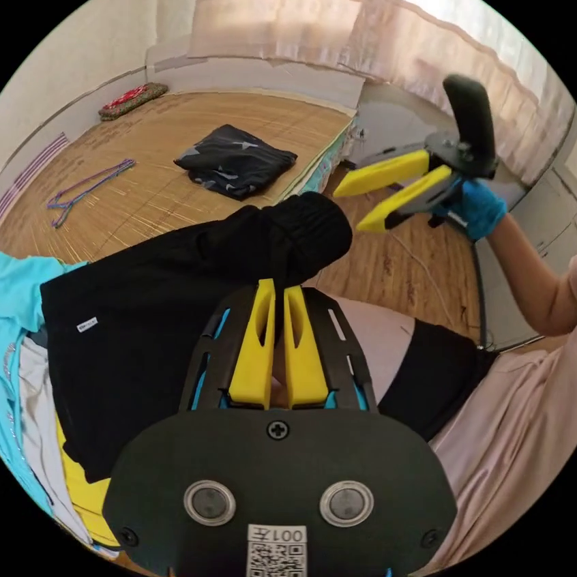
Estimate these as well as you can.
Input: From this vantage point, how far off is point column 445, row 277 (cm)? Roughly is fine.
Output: 121 centimetres.
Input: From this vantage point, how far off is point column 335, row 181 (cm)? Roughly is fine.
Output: 138 centimetres.
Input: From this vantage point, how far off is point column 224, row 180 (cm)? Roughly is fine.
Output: 40 centimetres.
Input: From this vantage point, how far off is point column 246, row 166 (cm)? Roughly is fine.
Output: 40 centimetres.
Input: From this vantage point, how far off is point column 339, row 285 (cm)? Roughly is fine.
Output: 104 centimetres.
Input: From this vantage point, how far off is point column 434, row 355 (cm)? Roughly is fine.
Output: 21 centimetres.
